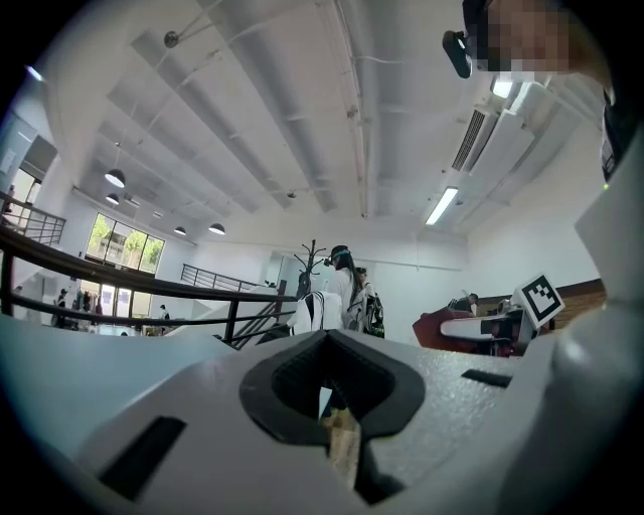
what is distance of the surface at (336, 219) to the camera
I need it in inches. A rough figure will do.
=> 174 in
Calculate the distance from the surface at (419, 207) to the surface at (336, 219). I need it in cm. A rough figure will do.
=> 228 cm
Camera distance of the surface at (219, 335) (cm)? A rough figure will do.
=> 235 cm
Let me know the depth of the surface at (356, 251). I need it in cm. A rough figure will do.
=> 403 cm
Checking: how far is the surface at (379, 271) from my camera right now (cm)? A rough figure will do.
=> 378 cm
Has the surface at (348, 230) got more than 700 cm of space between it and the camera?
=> No
